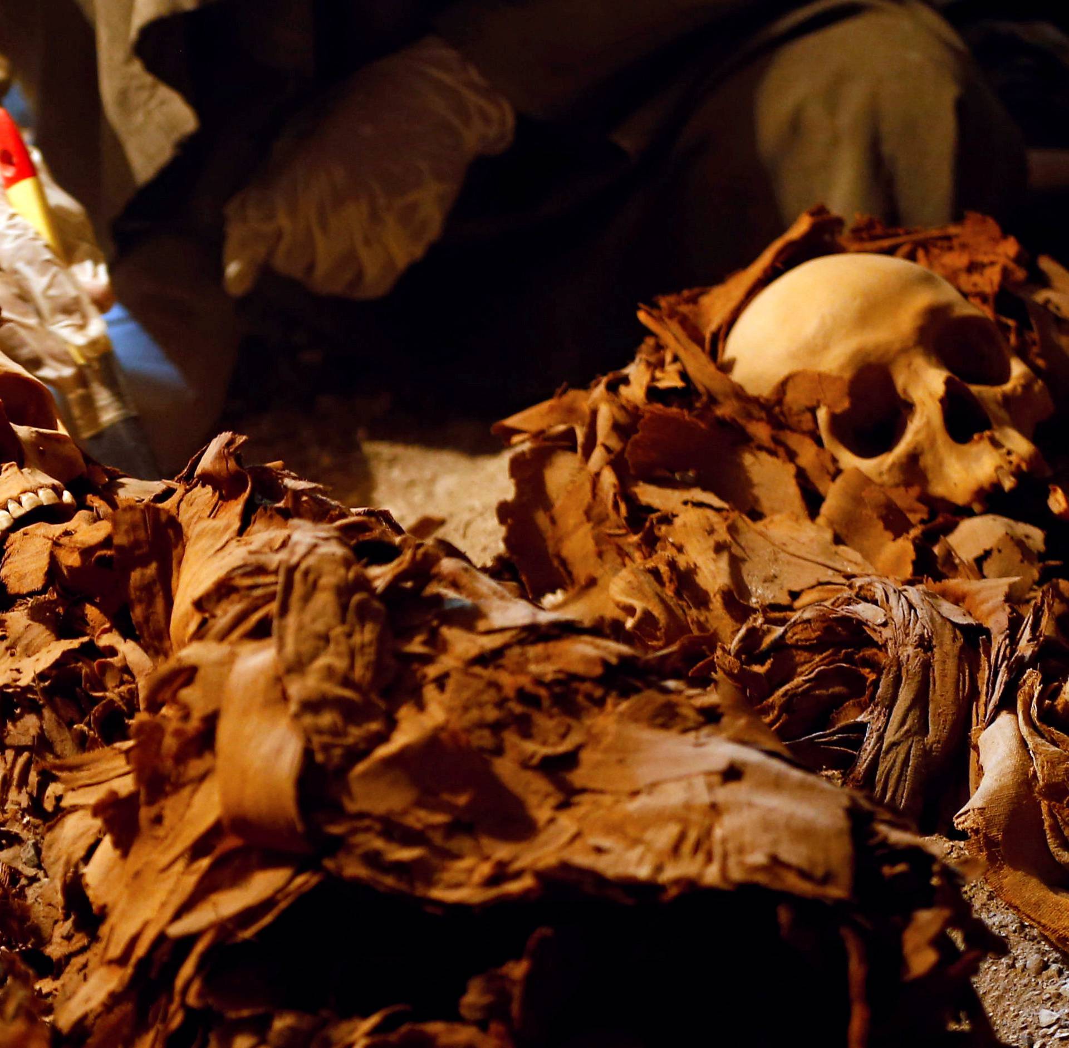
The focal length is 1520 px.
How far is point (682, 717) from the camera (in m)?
0.466
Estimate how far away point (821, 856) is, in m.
0.444
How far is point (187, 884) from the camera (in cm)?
45.8
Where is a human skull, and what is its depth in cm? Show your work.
Position in the image: (897, 372)
Endpoints: (762, 292), (1041, 459)
Apparent span = sqrt((1041 - 762)^2 + (459 - 292)^2) = 325 px
Real span ≈ 14.5 cm
Distance = focal length * real span / apparent span = 1520 * 14.5 / 325 = 67.8 cm
